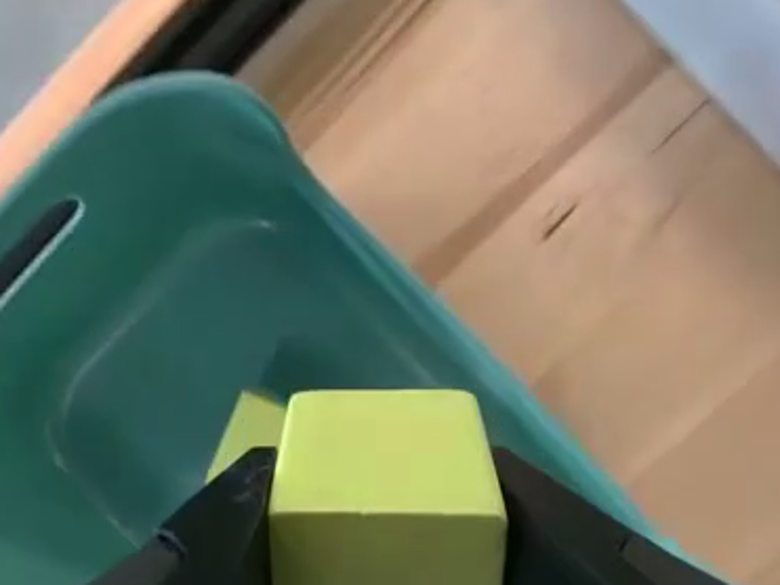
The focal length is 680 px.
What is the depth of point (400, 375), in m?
0.218
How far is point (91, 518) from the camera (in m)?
0.229
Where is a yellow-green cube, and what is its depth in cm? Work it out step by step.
Position in the image: (387, 527)
Edge pixels: (270, 535), (505, 535)
Size in the image = 505 - 270 = 235 px
True size ~ 2.9 cm
Distance from the camera = focal length * true size / size in the image = 680 * 2.9 / 235 = 8.4 cm
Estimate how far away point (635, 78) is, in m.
0.205
